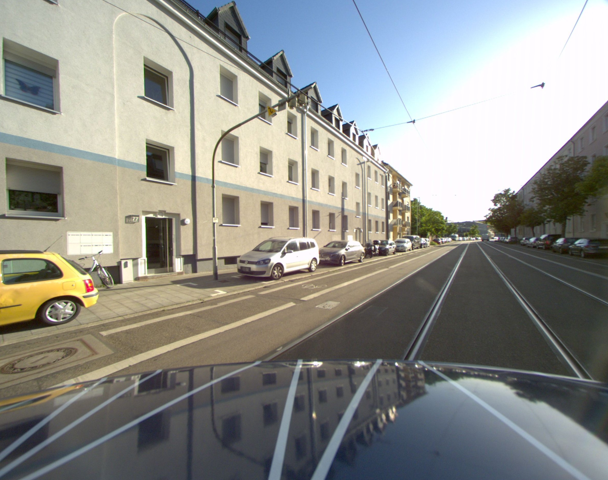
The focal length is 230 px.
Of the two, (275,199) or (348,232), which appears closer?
(275,199)

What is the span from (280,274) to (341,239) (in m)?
13.2

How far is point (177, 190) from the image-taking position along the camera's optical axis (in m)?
9.43

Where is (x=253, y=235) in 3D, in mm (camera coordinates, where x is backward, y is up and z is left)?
(-12688, 260, 2735)

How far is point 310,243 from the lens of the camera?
11.2m

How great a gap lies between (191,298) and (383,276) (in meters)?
7.89

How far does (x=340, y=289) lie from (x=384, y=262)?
1006cm

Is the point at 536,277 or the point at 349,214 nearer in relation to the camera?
the point at 536,277

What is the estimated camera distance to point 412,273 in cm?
1105

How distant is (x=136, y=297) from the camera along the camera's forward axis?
6.76 metres

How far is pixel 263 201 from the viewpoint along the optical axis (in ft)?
43.7

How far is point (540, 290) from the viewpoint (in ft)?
24.0

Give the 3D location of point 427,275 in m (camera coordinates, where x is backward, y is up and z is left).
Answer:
(-10.53, -1.58, -5.50)

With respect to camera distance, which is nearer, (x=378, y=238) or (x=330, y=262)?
(x=330, y=262)

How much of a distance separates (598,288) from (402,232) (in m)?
36.3

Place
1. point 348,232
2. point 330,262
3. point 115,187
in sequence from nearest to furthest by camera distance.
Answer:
1. point 115,187
2. point 330,262
3. point 348,232

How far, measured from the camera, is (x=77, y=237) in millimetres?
6980

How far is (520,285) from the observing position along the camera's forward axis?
8.12 meters

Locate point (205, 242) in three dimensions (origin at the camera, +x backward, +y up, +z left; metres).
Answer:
(-10.36, -0.10, 4.38)

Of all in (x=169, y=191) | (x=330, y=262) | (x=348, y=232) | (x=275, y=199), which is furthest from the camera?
(x=348, y=232)

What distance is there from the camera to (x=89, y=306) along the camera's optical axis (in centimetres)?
466

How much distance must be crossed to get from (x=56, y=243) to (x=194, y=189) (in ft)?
15.5

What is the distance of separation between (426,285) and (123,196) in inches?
432
